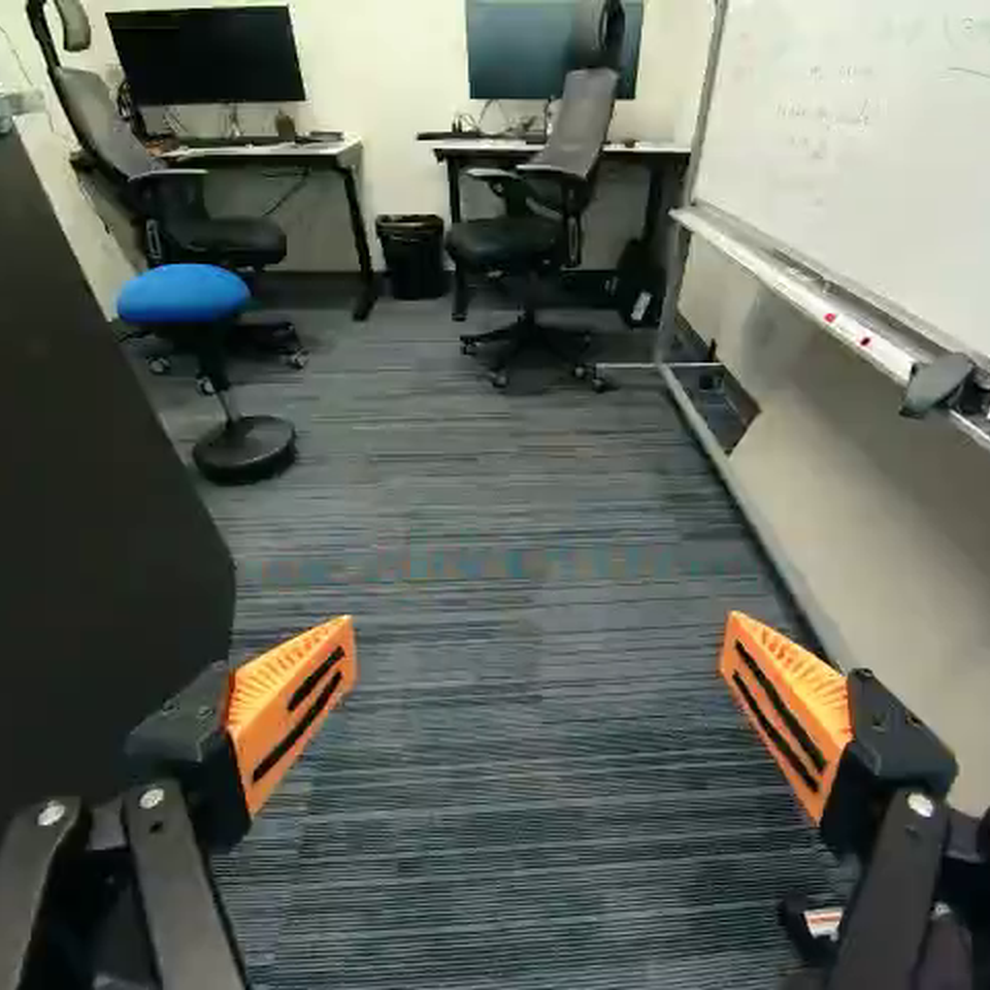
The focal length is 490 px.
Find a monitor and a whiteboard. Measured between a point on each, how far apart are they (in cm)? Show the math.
Monitor: pixel (217, 52), depth ≈ 216.6 cm
Whiteboard: pixel (960, 159), depth ≈ 68.0 cm
Difference in the image plane ≈ 258.5 cm
Depth difference = 216.6 - 68.0 = 148.6 cm
Straight-line distance = √(difference in the image plane² + depth difference²) = √(258.5² + 148.6²) = 298.2 cm
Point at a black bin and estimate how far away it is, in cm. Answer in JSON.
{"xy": [411, 238], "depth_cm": 273.0}
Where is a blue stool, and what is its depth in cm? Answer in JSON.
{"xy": [186, 304], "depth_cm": 122.3}
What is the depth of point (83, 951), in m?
0.092
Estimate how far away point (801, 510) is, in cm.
127.7
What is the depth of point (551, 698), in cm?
104.5
